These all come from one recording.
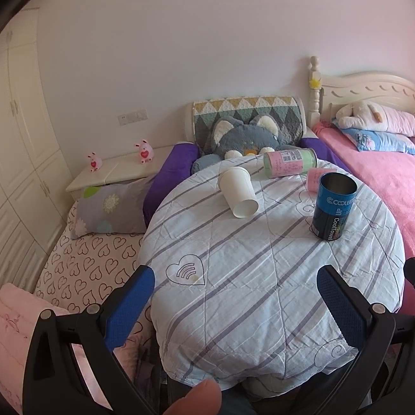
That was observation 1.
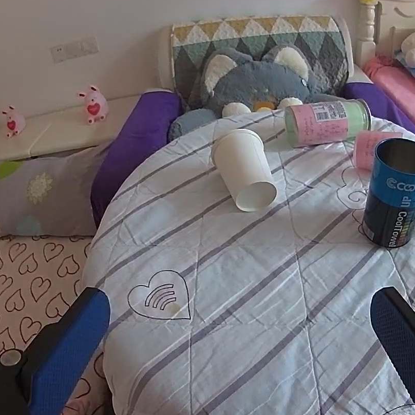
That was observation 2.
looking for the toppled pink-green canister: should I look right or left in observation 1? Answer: Right.
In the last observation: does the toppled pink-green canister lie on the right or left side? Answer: Right.
